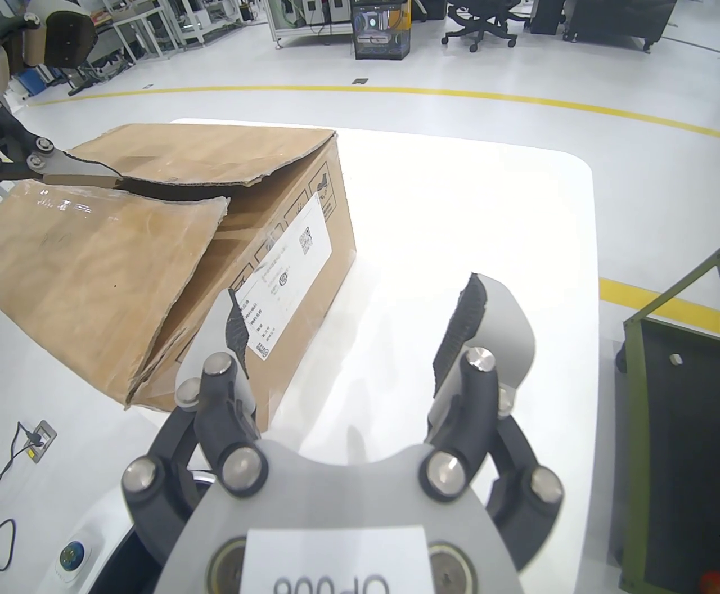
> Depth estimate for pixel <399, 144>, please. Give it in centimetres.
49.1 centimetres.
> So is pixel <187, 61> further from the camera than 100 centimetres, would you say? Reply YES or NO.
YES
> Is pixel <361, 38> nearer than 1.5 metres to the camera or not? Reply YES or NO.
NO
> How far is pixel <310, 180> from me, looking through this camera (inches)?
Roughly 8.7 inches from the viewpoint.
